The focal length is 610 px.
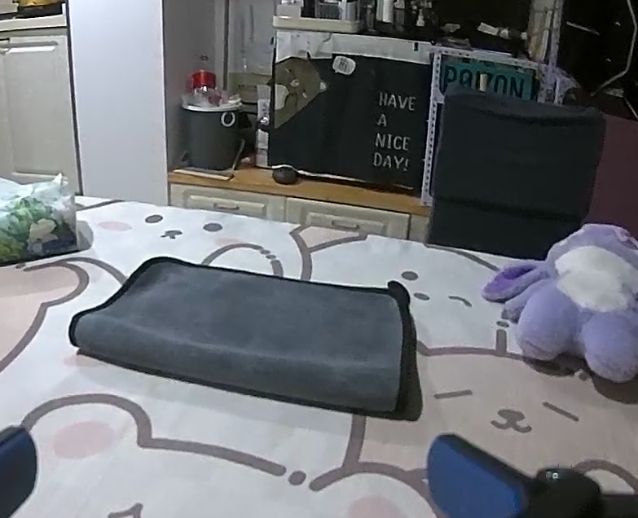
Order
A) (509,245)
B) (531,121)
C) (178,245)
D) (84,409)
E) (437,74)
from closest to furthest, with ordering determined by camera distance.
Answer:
(84,409)
(178,245)
(531,121)
(509,245)
(437,74)

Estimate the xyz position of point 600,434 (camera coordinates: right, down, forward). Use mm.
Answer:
(252, 148, 478)

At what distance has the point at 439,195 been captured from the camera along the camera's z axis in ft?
4.518

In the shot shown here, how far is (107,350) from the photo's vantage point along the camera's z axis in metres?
0.513

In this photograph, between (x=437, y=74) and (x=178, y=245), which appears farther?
(x=437, y=74)

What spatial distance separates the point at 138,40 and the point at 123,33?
0.071 metres

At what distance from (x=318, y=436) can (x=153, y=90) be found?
2.139m

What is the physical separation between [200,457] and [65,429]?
0.113 metres

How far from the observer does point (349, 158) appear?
238.8 cm

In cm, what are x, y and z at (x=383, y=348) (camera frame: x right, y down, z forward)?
(5.9, 8.1, 54.6)

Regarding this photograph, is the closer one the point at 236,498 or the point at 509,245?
the point at 236,498

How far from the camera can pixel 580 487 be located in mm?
84

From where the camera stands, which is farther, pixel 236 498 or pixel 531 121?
pixel 531 121

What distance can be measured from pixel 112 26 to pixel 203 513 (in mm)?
2287

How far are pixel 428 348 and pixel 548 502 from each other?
1.666ft

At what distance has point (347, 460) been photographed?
0.440m

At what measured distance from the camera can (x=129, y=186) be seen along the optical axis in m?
2.543

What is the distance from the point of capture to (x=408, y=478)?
42.7cm

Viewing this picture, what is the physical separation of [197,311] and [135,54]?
1.987m

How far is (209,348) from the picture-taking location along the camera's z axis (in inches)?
20.21

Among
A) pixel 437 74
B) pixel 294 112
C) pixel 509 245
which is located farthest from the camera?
pixel 294 112

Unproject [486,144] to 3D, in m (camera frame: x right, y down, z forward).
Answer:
(0.379, -0.256, 1.309)

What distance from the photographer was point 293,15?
2.210 m
